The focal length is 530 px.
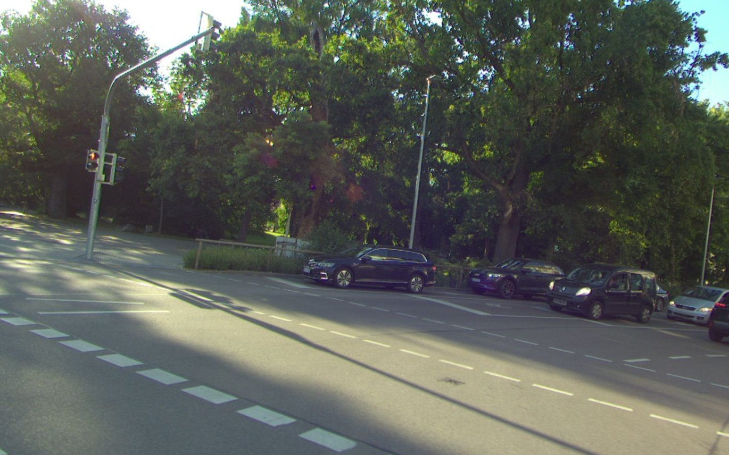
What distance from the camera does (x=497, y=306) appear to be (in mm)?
16419

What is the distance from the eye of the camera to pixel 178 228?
52371mm

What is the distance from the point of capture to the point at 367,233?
61.8 metres

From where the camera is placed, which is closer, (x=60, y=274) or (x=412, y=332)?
(x=412, y=332)

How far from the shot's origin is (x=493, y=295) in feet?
70.2

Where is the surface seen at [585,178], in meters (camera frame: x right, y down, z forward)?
(10.54, -2.24, 24.60)

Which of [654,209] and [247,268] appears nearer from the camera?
[247,268]

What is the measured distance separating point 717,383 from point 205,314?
8825mm

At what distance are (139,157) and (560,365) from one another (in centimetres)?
3684

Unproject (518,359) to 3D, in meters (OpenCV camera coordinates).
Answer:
(2.53, 2.08, 8.41)

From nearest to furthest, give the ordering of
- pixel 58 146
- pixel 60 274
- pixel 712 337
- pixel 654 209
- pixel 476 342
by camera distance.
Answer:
pixel 476 342 < pixel 60 274 < pixel 712 337 < pixel 654 209 < pixel 58 146

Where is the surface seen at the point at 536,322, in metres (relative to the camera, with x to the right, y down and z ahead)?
(4.68, 2.48, 13.96)

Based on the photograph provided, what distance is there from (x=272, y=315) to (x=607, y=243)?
2800 centimetres

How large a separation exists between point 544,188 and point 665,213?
9180 mm

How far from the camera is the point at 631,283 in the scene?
1711 cm

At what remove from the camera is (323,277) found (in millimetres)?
16153

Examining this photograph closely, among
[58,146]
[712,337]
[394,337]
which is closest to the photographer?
[394,337]

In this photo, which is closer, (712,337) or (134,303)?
(134,303)

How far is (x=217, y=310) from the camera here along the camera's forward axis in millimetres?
9424

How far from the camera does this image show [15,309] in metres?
7.41

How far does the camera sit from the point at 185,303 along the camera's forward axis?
9.74 m

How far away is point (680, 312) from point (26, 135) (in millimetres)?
46479

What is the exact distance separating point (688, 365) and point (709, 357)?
2.19 metres
